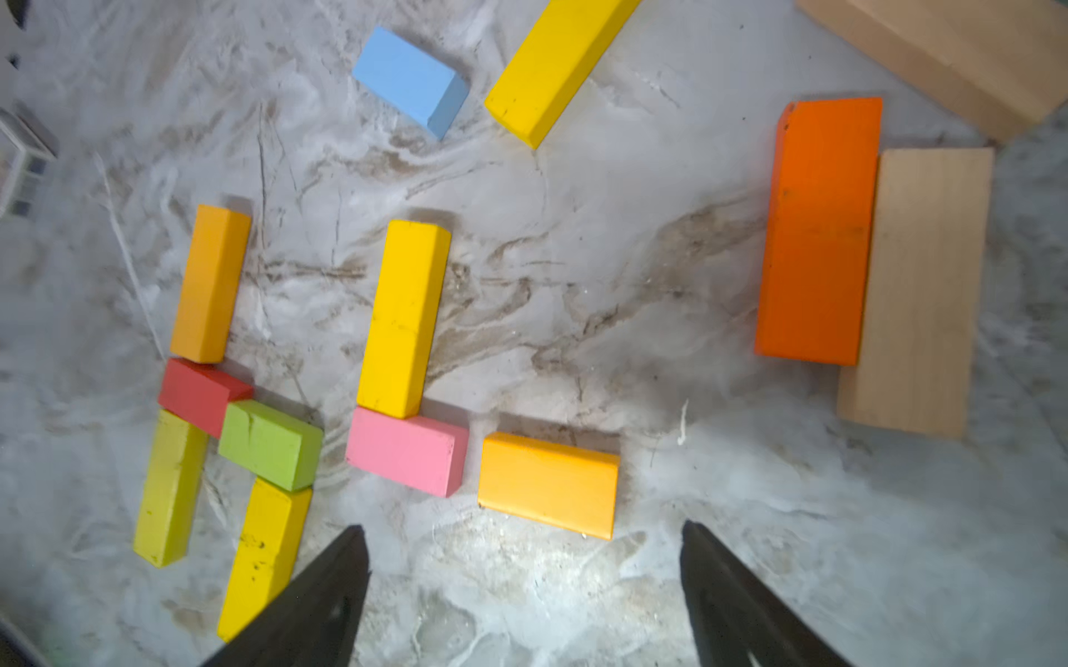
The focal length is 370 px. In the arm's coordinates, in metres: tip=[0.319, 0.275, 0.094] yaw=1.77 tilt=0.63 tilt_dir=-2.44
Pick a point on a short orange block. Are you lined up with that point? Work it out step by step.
Short orange block: pixel (549, 484)
Where the gripper would land, going straight down: (578, 476)
Error right in the image ≈ -0.012 m
Error up in the image ≈ -0.005 m
Image right, in the arm's axes = (cos(yaw), sin(yaw)) = (cos(1.77), sin(1.77)) = (-0.198, 0.980)
Image up, in the arm's axes = (-sin(yaw), cos(yaw)) = (-0.980, -0.198)
Move = error right * image right + error up * image up = -0.012 * (-0.198, 0.980) + (-0.005) * (-0.980, -0.198) = (0.007, -0.011) m
Target = tip + move = (0.319, 0.275) + (0.007, -0.011) = (0.326, 0.264) m
Distance to move = sqrt(0.007^2 + (-0.011)^2) = 0.013 m
Lined up (within 0.02 m)? 0.013 < 0.02, so yes
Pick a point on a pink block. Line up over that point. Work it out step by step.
Pink block: pixel (406, 451)
Where the gripper would land, going straight down: (578, 476)
Error right in the image ≈ -0.083 m
Error up in the image ≈ 0.003 m
Image right, in the arm's axes = (cos(yaw), sin(yaw)) = (cos(1.77), sin(1.77)) = (-0.198, 0.980)
Image up, in the arm's axes = (-sin(yaw), cos(yaw)) = (-0.980, -0.198)
Move = error right * image right + error up * image up = -0.083 * (-0.198, 0.980) + 0.003 * (-0.980, -0.198) = (0.013, -0.082) m
Target = tip + move = (0.319, 0.275) + (0.013, -0.082) = (0.332, 0.193) m
Distance to move = sqrt(0.013^2 + (-0.082)^2) = 0.083 m
Lined up before the move (within 0.02 m)? 0.083 >= 0.02, so no
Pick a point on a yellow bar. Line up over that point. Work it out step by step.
Yellow bar: pixel (402, 317)
Where the gripper would land, going straight down: (578, 476)
Error right in the image ≈ -0.087 m
Error up in the image ≈ 0.064 m
Image right, in the arm's axes = (cos(yaw), sin(yaw)) = (cos(1.77), sin(1.77)) = (-0.198, 0.980)
Image up, in the arm's axes = (-sin(yaw), cos(yaw)) = (-0.980, -0.198)
Move = error right * image right + error up * image up = -0.087 * (-0.198, 0.980) + 0.064 * (-0.980, -0.198) = (-0.045, -0.098) m
Target = tip + move = (0.319, 0.275) + (-0.045, -0.098) = (0.274, 0.177) m
Distance to move = sqrt((-0.045)^2 + (-0.098)^2) = 0.108 m
Lined up before the move (within 0.02 m)? 0.108 >= 0.02, so no
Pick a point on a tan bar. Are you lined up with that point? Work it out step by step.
Tan bar: pixel (920, 288)
Where the gripper would land, going straight down: (578, 476)
Error right in the image ≈ 0.115 m
Error up in the image ≈ 0.068 m
Image right, in the arm's axes = (cos(yaw), sin(yaw)) = (cos(1.77), sin(1.77)) = (-0.198, 0.980)
Image up, in the arm's axes = (-sin(yaw), cos(yaw)) = (-0.980, -0.198)
Move = error right * image right + error up * image up = 0.115 * (-0.198, 0.980) + 0.068 * (-0.980, -0.198) = (-0.089, 0.099) m
Target = tip + move = (0.319, 0.275) + (-0.089, 0.099) = (0.230, 0.374) m
Distance to move = sqrt((-0.089)^2 + 0.099^2) = 0.133 m
Lined up (within 0.02 m)? 0.133 >= 0.02, so no
